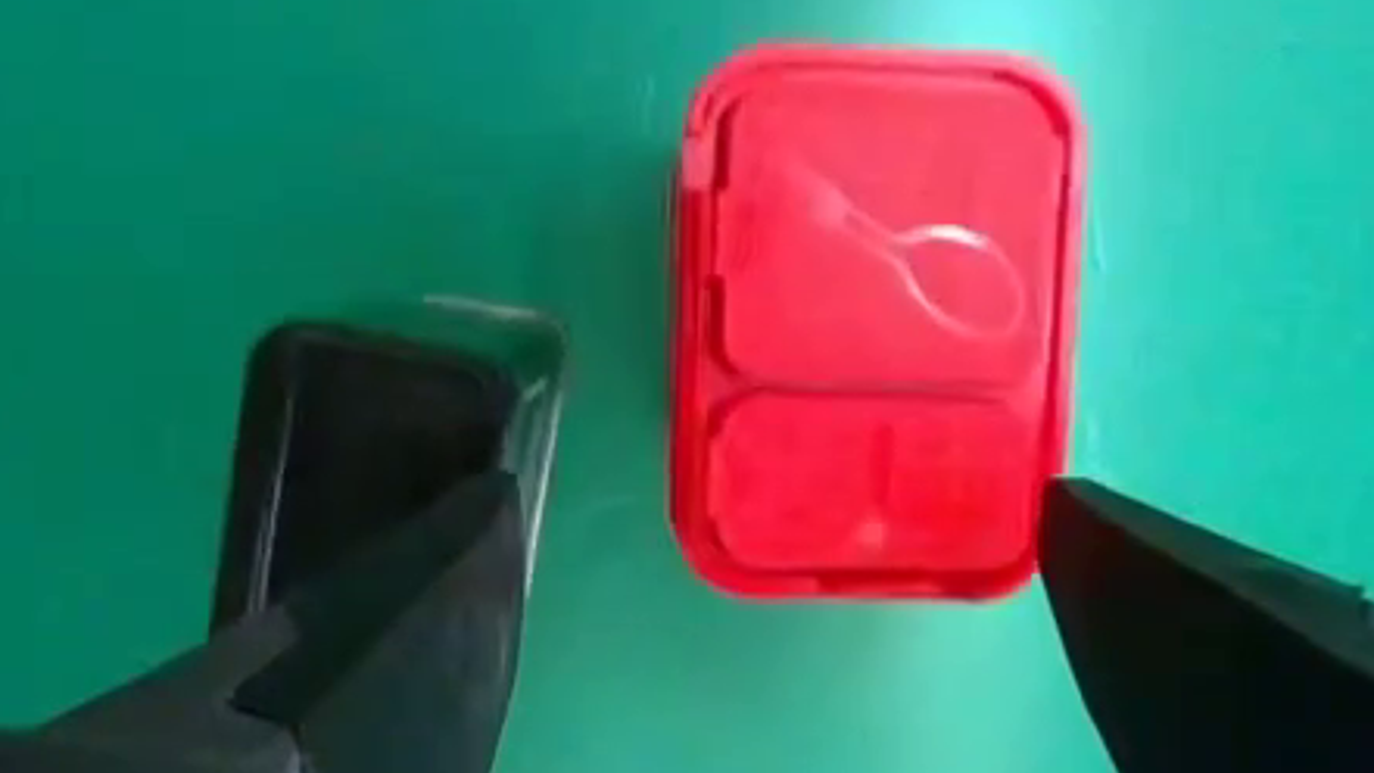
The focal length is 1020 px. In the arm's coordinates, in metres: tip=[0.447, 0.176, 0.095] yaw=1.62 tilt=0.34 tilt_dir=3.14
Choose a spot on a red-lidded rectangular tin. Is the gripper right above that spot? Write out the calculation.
Red-lidded rectangular tin: pixel (877, 319)
Spot straight below the gripper: (787, 510)
Error right in the picture ~ 0.010 m
Error up in the picture ~ 0.022 m
Picture right, in the arm's axes = (cos(yaw), sin(yaw)) = (cos(1.62), sin(1.62)) = (-0.049, 0.999)
Picture up, in the arm's axes = (-sin(yaw), cos(yaw)) = (-0.999, -0.049)
Move = error right * picture right + error up * picture up = 0.010 * (-0.049, 0.999) + 0.022 * (-0.999, -0.049) = (-0.022, 0.009) m
Goal = tip + move = (0.447, 0.176) + (-0.022, 0.009) = (0.425, 0.185) m
Length of the move = sqrt((-0.022)**2 + 0.009**2) = 0.024 m
Lined up (within 0.02 m)? 0.024 >= 0.02, so no
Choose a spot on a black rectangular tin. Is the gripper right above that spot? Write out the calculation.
Black rectangular tin: pixel (378, 444)
Spot straight below the gripper: (787, 510)
Error right in the picture ~ -0.046 m
Error up in the picture ~ 0.007 m
Picture right, in the arm's axes = (cos(yaw), sin(yaw)) = (cos(1.62), sin(1.62)) = (-0.049, 0.999)
Picture up, in the arm's axes = (-sin(yaw), cos(yaw)) = (-0.999, -0.049)
Move = error right * picture right + error up * picture up = -0.046 * (-0.049, 0.999) + 0.007 * (-0.999, -0.049) = (-0.005, -0.046) m
Goal = tip + move = (0.447, 0.176) + (-0.005, -0.046) = (0.442, 0.130) m
Length of the move = sqrt((-0.005)**2 + (-0.046)**2) = 0.046 m
Lined up (within 0.02 m)? 0.046 >= 0.02, so no
